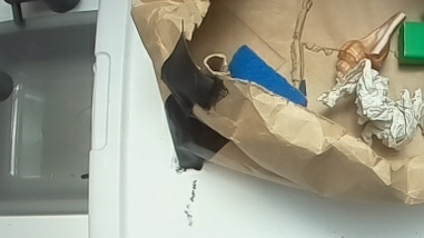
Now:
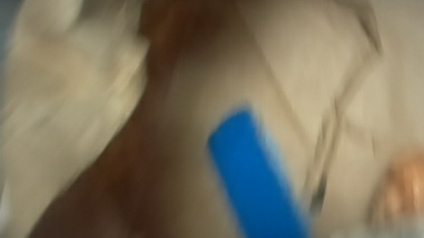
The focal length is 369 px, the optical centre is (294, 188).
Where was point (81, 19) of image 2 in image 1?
out of view
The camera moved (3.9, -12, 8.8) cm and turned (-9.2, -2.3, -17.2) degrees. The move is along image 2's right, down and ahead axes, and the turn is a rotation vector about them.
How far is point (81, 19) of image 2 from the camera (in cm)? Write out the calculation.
Match in image 1: out of view, so can't triangulate
Estimated depth ≈ 9.3 cm
